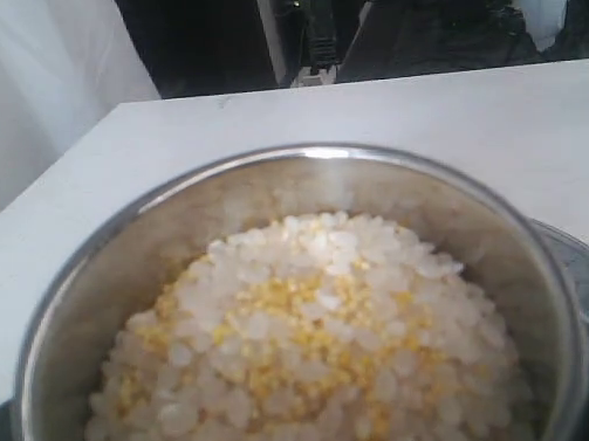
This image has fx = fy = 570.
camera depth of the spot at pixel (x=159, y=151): 59.3 cm
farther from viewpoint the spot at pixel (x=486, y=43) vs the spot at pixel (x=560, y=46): The spot at pixel (x=486, y=43)
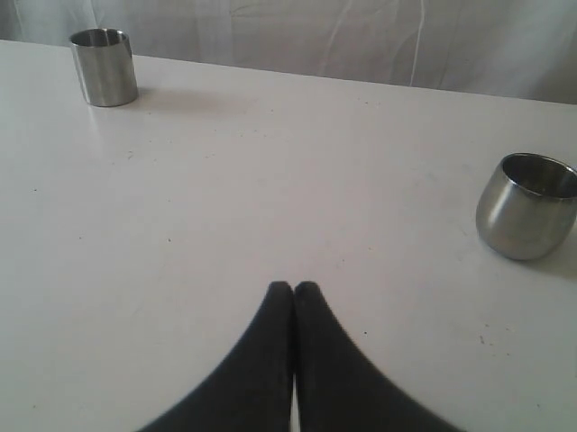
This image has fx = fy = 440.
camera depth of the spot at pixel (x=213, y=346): 30.4 cm
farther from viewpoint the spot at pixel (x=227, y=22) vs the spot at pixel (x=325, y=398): The spot at pixel (x=227, y=22)
